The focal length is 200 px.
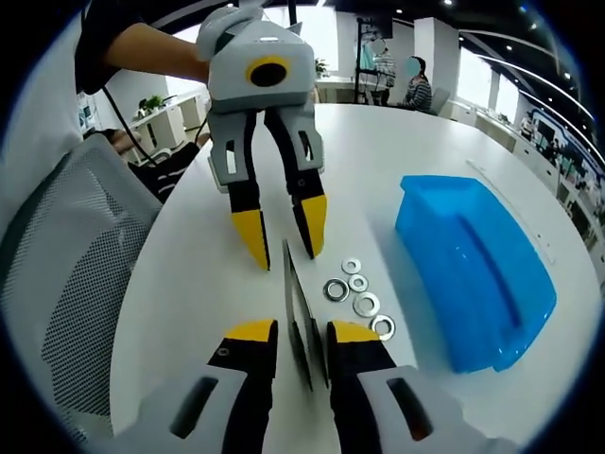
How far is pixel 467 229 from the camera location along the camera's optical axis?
173 mm

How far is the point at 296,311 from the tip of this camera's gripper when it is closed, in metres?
0.013

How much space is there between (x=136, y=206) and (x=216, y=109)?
18.2 cm

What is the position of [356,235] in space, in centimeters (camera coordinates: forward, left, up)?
(17.9, -4.9, -0.3)

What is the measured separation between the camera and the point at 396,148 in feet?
1.060

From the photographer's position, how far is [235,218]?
13.5 cm

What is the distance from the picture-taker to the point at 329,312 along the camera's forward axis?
0.130 m

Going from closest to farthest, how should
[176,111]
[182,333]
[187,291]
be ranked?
[182,333] < [187,291] < [176,111]

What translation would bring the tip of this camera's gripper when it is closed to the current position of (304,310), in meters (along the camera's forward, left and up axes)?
(0.007, 0.003, 0.006)

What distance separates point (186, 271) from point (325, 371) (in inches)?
5.49

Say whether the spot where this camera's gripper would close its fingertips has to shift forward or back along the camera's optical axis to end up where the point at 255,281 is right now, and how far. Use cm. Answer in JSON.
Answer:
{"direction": "forward", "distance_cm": 2.4}

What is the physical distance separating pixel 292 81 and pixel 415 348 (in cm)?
20.1

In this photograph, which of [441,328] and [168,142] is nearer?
[441,328]

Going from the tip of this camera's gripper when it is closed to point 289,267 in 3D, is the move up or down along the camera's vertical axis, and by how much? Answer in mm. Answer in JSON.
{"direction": "up", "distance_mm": 33}

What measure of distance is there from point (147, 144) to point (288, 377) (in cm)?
388.1

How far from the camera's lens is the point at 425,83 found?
1.302 meters

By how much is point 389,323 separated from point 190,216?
22.8 centimetres

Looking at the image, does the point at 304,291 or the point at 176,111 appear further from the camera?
the point at 176,111

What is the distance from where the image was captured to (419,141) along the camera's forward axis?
1.189 feet

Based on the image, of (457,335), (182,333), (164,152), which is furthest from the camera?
(164,152)

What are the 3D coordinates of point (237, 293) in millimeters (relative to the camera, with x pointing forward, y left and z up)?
(142, 50, -48)

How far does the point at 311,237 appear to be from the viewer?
152mm

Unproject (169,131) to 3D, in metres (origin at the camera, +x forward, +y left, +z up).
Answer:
(2.356, 2.126, 1.576)

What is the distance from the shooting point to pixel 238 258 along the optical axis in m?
0.165

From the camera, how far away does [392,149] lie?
31.5 centimetres

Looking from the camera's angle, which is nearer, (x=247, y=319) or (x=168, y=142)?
(x=247, y=319)

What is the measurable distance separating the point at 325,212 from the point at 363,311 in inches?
3.11
